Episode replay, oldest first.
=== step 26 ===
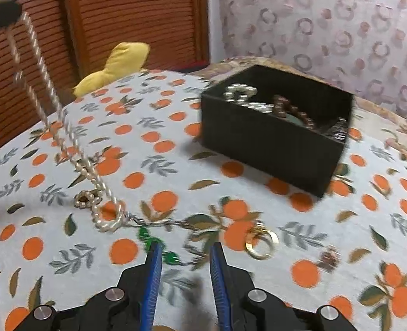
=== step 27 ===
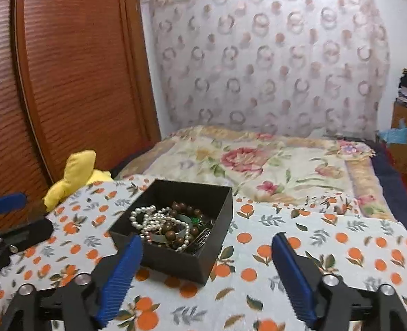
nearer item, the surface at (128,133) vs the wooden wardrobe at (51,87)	The wooden wardrobe at (51,87).
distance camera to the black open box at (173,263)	22 centimeters.
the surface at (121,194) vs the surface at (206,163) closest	The surface at (121,194).
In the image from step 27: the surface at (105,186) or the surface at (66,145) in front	The surface at (105,186).
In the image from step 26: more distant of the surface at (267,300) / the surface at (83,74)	The surface at (83,74).
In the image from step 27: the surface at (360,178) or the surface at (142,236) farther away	The surface at (360,178).
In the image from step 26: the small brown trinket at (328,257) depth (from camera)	14 centimeters.
